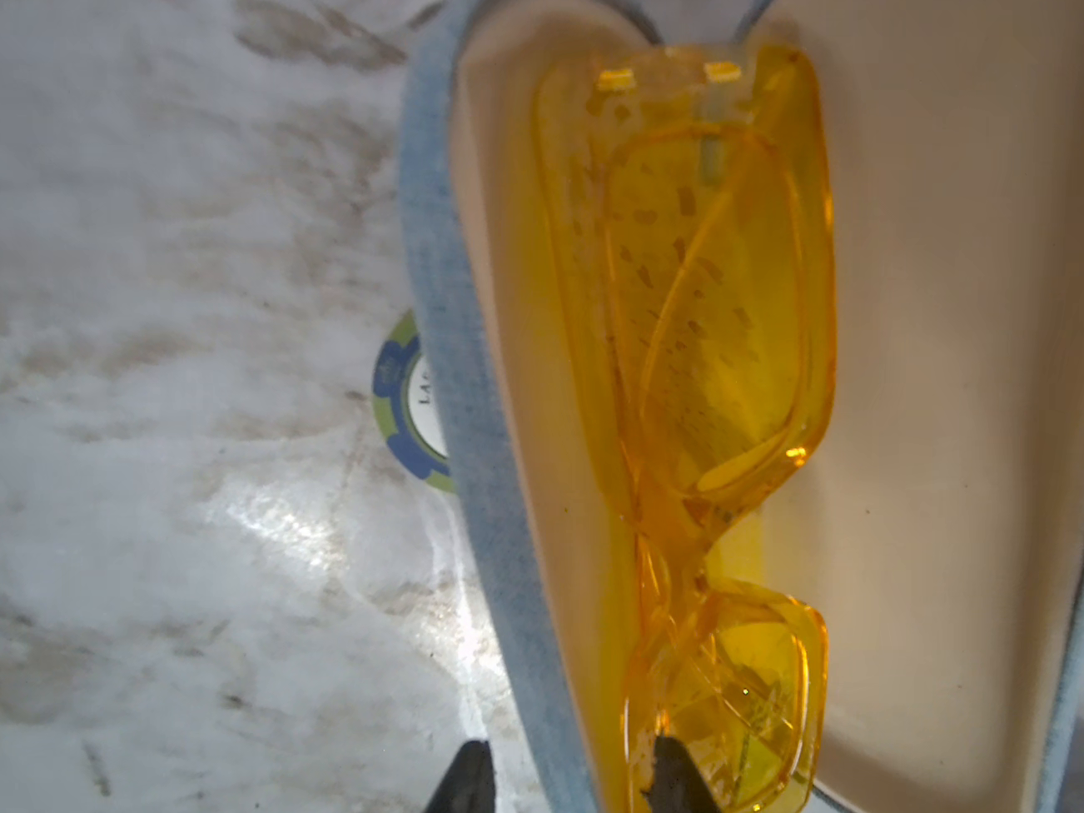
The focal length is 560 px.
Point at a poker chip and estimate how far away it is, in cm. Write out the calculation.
Position in the image: (405, 406)
Edges: (389, 334), (420, 479)
Size in pixels = sqrt((420 - 389)^2 + (479 - 334)^2) = 148 px
Actual size: about 2.9 cm
Depth = focal length * actual size / size in pixels = 560 * 2.9 / 148 = 11.0 cm
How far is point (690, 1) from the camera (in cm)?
9.8
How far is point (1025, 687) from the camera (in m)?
0.095
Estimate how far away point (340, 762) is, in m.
0.148
